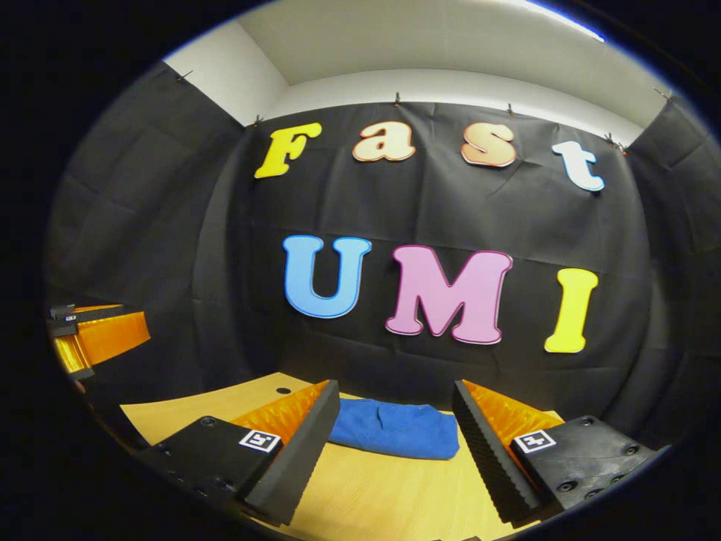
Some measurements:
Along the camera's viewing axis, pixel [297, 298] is 861 millimeters out.
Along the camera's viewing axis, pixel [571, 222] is 567 millimeters out.
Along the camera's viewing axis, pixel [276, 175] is 980 millimeters out.
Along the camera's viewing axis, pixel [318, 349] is 840 millimeters out.
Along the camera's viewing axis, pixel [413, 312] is 721 millimeters out.
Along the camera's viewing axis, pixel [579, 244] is 550 millimeters out.
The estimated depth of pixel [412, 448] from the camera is 444 millimeters.
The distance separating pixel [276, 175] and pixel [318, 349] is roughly 862 millimeters.
